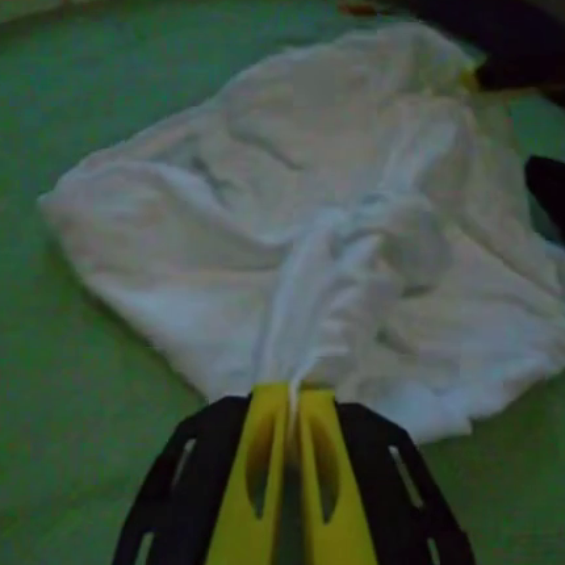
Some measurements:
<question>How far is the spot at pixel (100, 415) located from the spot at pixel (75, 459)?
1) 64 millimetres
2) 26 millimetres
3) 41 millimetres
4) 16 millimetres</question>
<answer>3)</answer>
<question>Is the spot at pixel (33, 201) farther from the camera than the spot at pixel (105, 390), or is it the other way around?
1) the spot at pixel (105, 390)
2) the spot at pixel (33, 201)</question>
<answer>2)</answer>
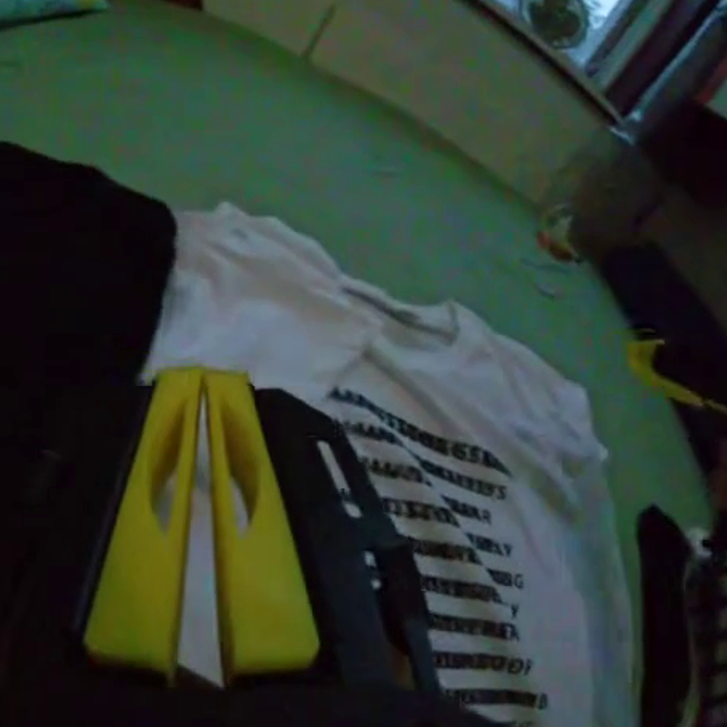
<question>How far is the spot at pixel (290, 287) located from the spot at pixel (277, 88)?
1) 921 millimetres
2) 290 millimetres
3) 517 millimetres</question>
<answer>1)</answer>
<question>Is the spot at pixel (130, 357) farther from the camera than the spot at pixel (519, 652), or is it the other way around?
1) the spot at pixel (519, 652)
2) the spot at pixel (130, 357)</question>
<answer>1)</answer>
